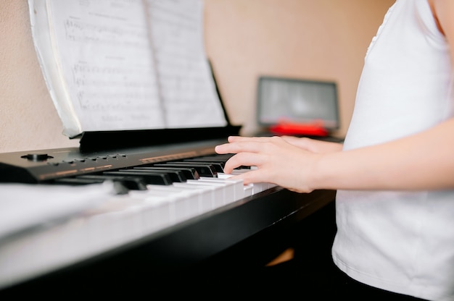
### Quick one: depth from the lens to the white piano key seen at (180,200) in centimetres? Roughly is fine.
59 centimetres

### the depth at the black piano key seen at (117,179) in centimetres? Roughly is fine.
63 centimetres

